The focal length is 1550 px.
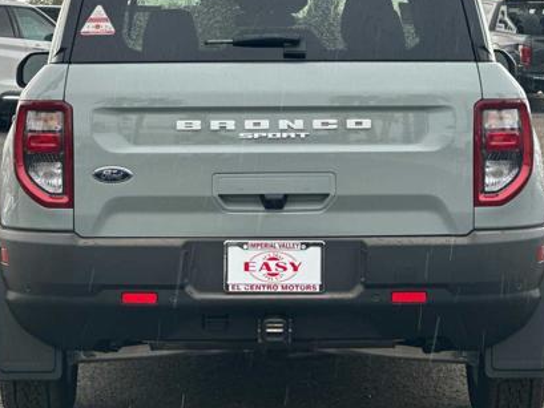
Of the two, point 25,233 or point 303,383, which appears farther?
point 303,383

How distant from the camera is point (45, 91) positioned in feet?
16.9

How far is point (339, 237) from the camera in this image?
5120 millimetres

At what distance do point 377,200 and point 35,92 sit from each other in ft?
3.93

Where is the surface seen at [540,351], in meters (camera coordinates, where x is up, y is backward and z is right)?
(-0.52, -5.44, 0.94)

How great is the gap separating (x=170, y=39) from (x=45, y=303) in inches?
39.1

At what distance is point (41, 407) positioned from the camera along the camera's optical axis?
19.0 feet

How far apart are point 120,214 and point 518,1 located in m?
23.8

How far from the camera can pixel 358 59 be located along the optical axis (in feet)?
17.2

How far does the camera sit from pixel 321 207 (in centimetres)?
515

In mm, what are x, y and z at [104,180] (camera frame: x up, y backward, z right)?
(79, -5141, -556)

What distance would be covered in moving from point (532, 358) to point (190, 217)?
1317 millimetres

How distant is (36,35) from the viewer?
2273 cm

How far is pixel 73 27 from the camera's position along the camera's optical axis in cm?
524

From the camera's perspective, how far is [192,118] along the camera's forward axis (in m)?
5.15

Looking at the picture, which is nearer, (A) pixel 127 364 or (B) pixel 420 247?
(B) pixel 420 247

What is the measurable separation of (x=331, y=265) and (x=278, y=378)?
1695 mm

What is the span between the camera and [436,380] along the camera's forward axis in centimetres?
671

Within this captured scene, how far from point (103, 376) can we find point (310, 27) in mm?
2113

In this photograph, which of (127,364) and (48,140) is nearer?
(48,140)

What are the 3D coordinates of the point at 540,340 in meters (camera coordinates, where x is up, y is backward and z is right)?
(-0.48, -5.43, 0.94)
